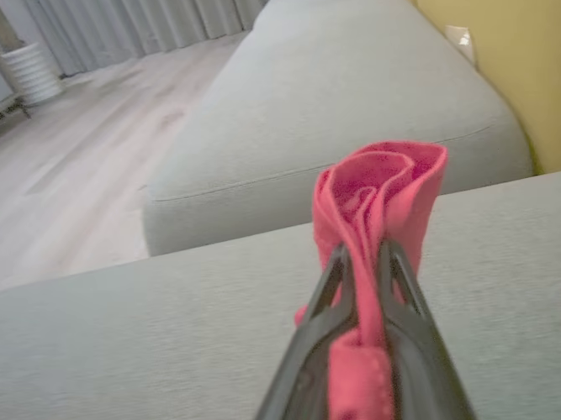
Query: Work out how far the surface at 64,146 is from the camera's viewpoint.
A. 882.8 cm B. 441.8 cm C. 221.1 cm
Result: C. 221.1 cm
Query: Work out how far the surface at 276,52 is from the camera's viewpoint.
A. 96.2 cm B. 164.7 cm C. 56.2 cm D. 282.2 cm
Result: A. 96.2 cm
Query: Work out how far the surface at 269,291 is from the camera's viewpoint.
A. 3.3 cm B. 14.6 cm C. 30.7 cm D. 7.0 cm
Result: C. 30.7 cm
